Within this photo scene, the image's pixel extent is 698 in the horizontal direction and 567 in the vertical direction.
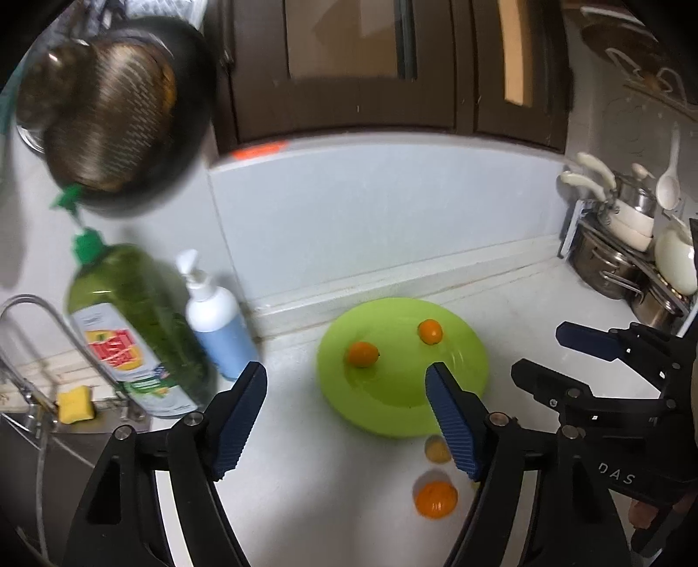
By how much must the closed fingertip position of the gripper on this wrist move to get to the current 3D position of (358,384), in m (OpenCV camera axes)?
(0.016, 0.073, 0.183)

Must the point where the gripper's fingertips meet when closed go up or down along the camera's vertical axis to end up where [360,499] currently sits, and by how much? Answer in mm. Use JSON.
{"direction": "down", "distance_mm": 167}

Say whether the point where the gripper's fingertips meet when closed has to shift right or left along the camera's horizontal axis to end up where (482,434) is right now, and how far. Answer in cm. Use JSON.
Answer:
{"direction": "right", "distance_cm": 4.3}

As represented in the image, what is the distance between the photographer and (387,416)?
0.272 m

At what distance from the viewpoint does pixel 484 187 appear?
363mm

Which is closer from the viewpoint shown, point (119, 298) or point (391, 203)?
point (119, 298)

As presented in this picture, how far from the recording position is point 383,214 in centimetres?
34.4

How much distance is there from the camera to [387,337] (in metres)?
0.370

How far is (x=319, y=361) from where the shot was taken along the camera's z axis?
0.326 meters

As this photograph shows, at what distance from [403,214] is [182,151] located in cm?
28.6

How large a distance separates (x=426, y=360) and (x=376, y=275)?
0.476 feet

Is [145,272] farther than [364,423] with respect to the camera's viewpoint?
No

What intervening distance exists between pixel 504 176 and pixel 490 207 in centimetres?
6.2

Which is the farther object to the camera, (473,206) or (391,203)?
(473,206)

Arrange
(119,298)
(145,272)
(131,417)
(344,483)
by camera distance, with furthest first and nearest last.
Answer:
(131,417)
(344,483)
(145,272)
(119,298)

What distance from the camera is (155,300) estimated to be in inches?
8.18

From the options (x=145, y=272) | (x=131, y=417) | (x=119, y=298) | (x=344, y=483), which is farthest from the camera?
(x=131, y=417)

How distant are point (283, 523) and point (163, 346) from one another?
212 mm

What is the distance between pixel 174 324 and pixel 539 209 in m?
0.652

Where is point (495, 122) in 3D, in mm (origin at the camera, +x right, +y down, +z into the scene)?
(276, -320, 357)

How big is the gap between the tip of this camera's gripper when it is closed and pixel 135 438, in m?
0.101

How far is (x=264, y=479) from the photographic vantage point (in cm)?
22.7

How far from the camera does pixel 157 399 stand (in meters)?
0.234

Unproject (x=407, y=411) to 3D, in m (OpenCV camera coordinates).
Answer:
(0.070, 0.130, 0.279)

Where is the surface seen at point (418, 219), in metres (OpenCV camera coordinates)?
(0.105, -0.111, 0.365)

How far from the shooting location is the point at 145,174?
0.614 feet

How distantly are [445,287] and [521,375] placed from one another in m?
0.334
